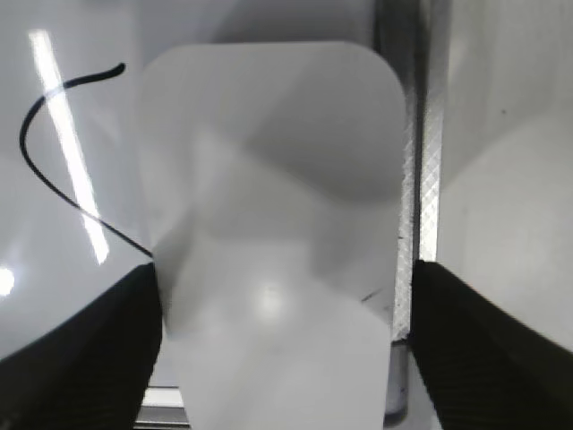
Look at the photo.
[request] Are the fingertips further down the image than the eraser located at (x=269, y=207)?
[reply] Yes.
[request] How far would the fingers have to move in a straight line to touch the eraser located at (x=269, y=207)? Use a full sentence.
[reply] The distance separating the eraser located at (x=269, y=207) from the fingertips is 3.3 centimeters.
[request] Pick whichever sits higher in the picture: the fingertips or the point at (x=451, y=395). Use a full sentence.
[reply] In the picture, the fingertips appear higher than the point at (x=451, y=395).
